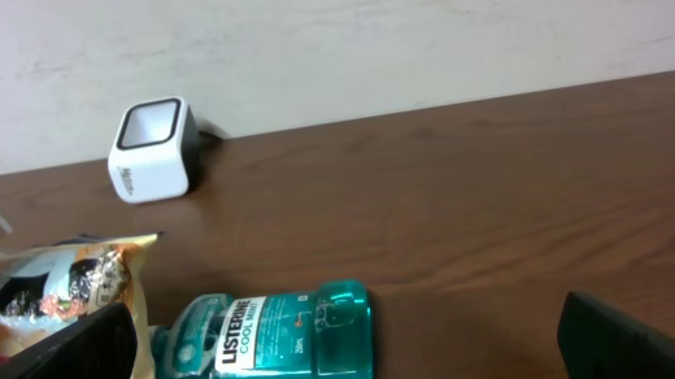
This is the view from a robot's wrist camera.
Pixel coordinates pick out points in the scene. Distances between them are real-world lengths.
**How far is pixel x=564, y=153 located from pixel x=634, y=327? Tell me briefly.**
Approximately 0.416 meters.

**Does pixel x=543, y=88 sit beyond the 0.2 meters mark from the camera? Yes or no?**
yes

**how far apart pixel x=461, y=369 and pixel x=92, y=188
Tell me briefly.**
About 0.509 meters.

**Please tell me the depth of pixel x=395, y=265 as seen from the camera. Answer in a sentence.**
The camera is 0.344 meters from pixel x=395, y=265.

**How far back from the lens is pixel x=634, y=327? Tell me briefly.**
0.074 meters, roughly.

**When you look at this picture and think about how far things are from the camera, which would you say is nearer, pixel x=92, y=188 or pixel x=564, y=153? Answer in a sentence.**
Pixel x=564, y=153 is the nearer one.

**Pixel x=83, y=139 further away than pixel x=461, y=369? Yes or no?**
yes

**Distance of pixel x=395, y=265 relative to pixel x=83, y=139? Tell me briefly.**
About 0.523 meters apart.

